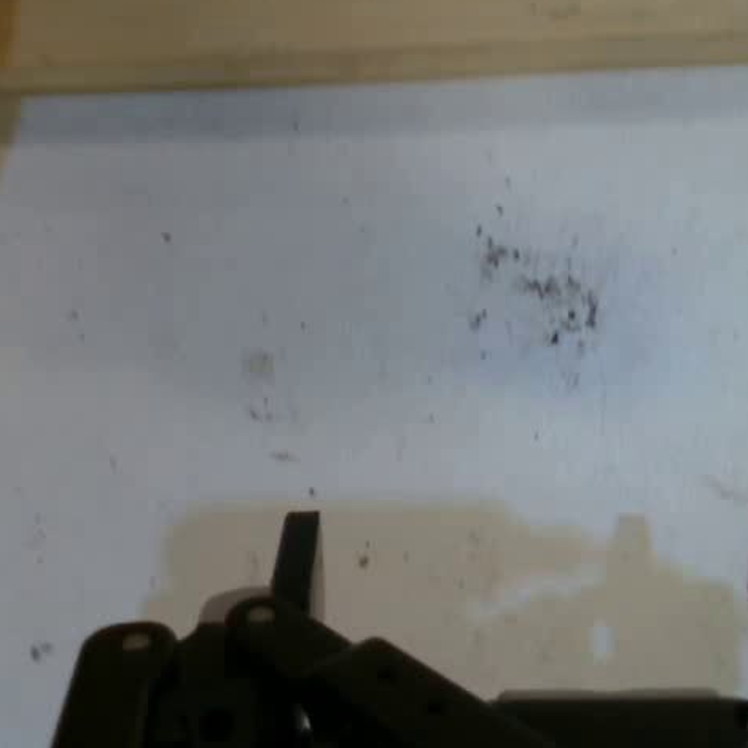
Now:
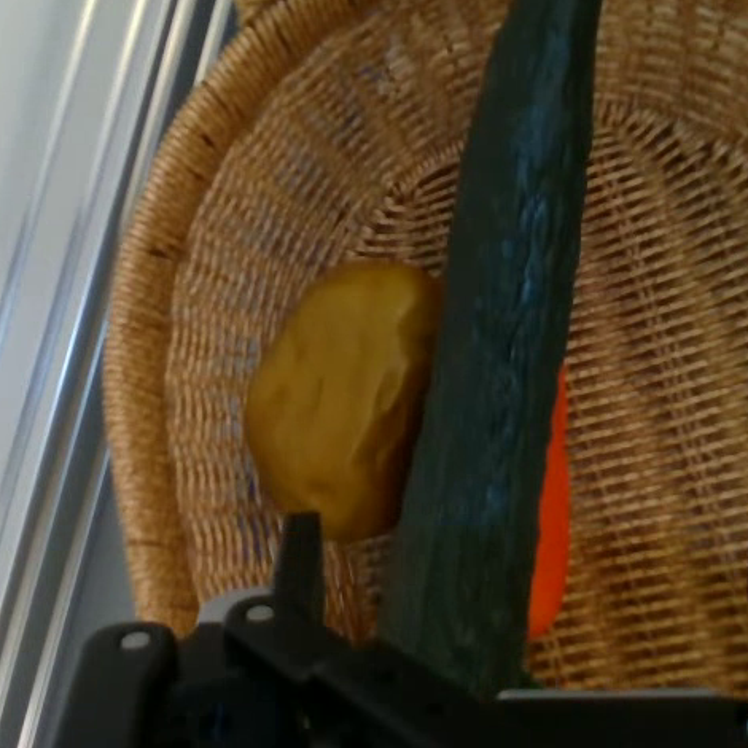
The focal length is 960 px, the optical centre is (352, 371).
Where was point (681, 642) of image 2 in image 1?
out of view
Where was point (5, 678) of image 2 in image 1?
out of view
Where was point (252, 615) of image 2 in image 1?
on the gripper
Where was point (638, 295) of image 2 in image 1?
out of view
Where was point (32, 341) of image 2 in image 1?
out of view
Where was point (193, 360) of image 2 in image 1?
out of view
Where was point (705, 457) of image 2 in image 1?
out of view
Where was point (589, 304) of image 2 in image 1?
out of view
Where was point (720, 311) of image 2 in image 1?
out of view
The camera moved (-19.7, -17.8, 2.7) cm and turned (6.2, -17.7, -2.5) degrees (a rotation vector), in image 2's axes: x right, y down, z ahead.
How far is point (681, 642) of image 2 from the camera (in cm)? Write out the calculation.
Match in image 1: out of view, so can't triangulate
Estimated depth ≈ 29.3 cm
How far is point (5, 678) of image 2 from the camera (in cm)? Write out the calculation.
Match in image 1: out of view, so can't triangulate
Estimated depth ≈ 42.3 cm
